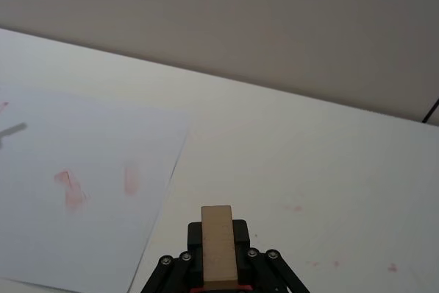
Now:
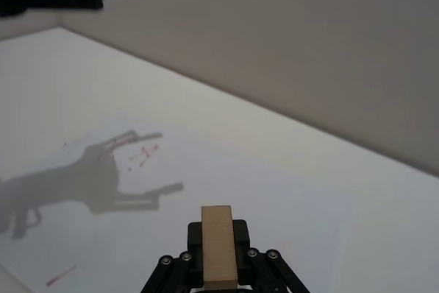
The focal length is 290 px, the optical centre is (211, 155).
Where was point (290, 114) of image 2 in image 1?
[126, 52]
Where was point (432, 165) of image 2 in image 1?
[236, 68]
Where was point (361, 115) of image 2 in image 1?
[177, 39]
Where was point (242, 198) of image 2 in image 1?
[84, 121]
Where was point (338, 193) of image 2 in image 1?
[166, 101]
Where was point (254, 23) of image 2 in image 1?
out of view
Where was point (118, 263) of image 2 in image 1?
out of view
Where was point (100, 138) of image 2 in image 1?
out of view
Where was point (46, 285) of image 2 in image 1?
out of view
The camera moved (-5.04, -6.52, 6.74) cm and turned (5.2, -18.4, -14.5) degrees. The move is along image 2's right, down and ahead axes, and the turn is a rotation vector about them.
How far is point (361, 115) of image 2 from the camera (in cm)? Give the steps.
Match in image 1: (177, 39)
Lens distortion: small
With the camera's turn undone = (177, 39) rotated by (-5.2, 18.4, 14.5) degrees = (297, 73)
Parallax in x = 297 - 361 = -64 px
Pixels from centre = 297 - 211 = 86 px
Depth = (focal length * move right - pixels from centre * move ahead) / parallax = (290 * (-5.04) - 86 * 6.74) / (-64) = (-1461.6 - 579.64) / (-64) = -2041.24 / (-64) = 31.9 cm
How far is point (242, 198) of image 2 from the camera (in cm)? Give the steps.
Match in image 1: (84, 121)
Lens distortion: small
With the camera's turn undone = (84, 121) rotated by (-5.2, 18.4, 14.5) degrees = (192, 132)
Parallax in y = 132 - 198 = -66 px
Pixels from centre = 132 - 155 = -23 px
Depth = (focal length * move down - pixels from centre * move ahead) / parallax = (290 * (-6.52) - (-23) * 6.74) / (-66) = (-1890.8 - (-155.02)) / (-66) = -1735.78 / (-66) = 26.3 cm
